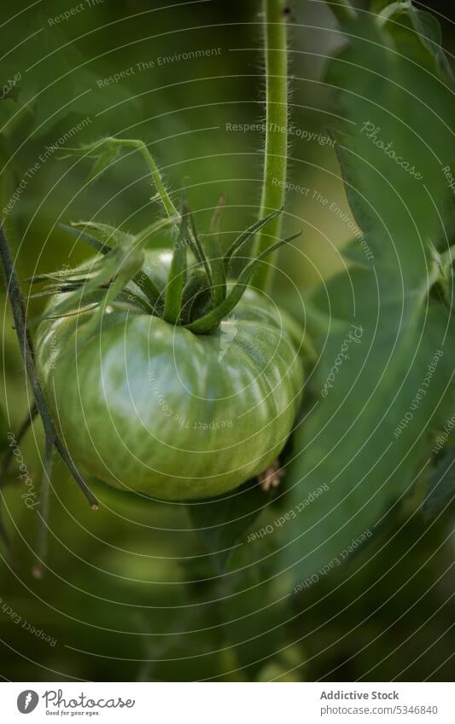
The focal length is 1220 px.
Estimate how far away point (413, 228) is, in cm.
40.8
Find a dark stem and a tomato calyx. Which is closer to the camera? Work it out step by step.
Dark stem: at (43, 511), depth ≈ 43.6 cm
Tomato calyx: at (125, 259), depth ≈ 34.9 cm
Compare the depths: 34.9 < 43.6
Closer to the camera: tomato calyx
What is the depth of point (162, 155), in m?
0.50
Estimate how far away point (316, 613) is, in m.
0.50
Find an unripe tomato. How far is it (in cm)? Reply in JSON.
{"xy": [172, 391], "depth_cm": 36.1}
